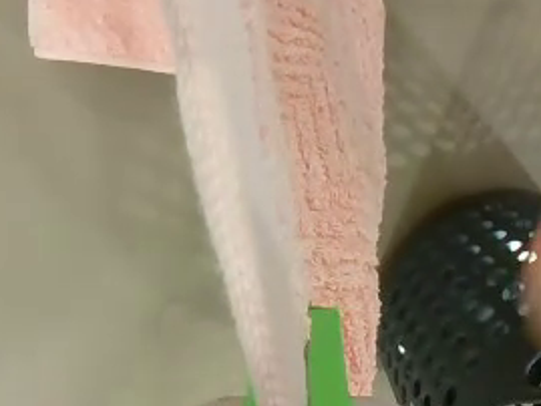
Seen from the camera, point <429, 372> lies at a depth of 44cm.
Seen from the camera, point <387, 366> lies at a depth of 52cm.
The segment joining point <3, 336> and point <387, 366> has a length of 28cm.
The distance between the lens and point <25, 290> is 50cm.
From the lens, point <85, 336> is about 53cm away.
The range from the camera to point <3, 336> is 51cm.
The distance from the camera to point <163, 326> is 54cm.
